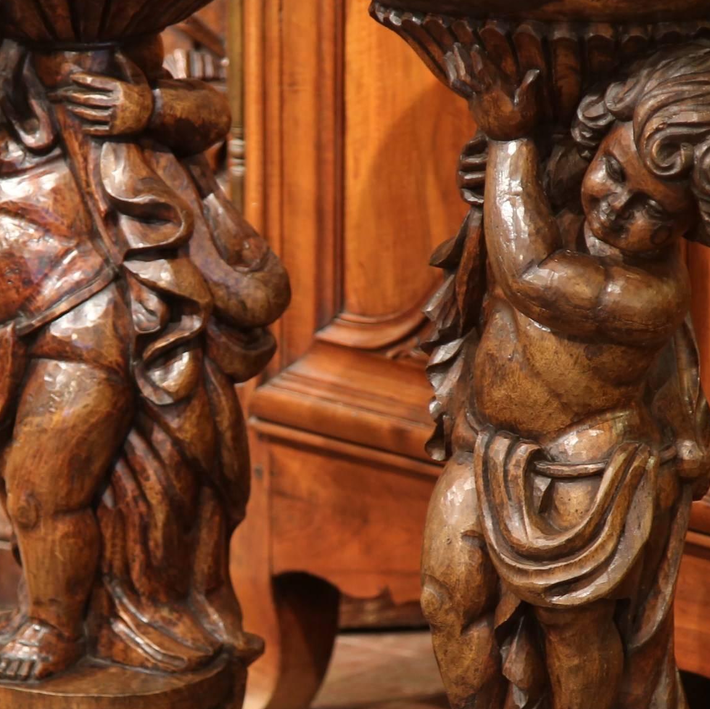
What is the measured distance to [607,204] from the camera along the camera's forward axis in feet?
15.1

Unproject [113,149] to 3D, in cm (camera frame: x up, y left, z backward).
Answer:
(23, 27, -541)

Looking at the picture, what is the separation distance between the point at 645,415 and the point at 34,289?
0.89 metres

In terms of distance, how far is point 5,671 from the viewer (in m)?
5.52

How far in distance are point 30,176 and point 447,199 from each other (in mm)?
1085

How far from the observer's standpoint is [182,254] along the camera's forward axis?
17.9 feet

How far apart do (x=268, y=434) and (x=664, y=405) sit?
2.08m

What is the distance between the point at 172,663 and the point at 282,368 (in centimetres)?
131

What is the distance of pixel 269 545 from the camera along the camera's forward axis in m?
6.92

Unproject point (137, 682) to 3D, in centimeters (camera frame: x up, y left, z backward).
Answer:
(-37, 24, -549)

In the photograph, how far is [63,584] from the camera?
5521 millimetres

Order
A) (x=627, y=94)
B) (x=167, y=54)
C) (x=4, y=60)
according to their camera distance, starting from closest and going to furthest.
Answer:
(x=627, y=94)
(x=4, y=60)
(x=167, y=54)

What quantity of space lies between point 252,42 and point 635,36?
7.54 ft

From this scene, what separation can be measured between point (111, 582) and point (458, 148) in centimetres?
101

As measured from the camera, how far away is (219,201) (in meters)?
5.55

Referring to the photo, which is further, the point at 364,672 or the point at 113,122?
the point at 364,672

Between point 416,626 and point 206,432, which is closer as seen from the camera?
point 206,432

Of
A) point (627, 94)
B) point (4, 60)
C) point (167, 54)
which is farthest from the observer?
point (167, 54)

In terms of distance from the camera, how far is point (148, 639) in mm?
5561

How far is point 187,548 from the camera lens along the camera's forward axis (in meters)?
5.62

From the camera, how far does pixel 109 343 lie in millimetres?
5417

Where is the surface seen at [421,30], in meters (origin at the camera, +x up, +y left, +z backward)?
(0.31, -0.06, -4.64)

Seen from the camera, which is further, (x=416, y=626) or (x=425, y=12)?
(x=416, y=626)
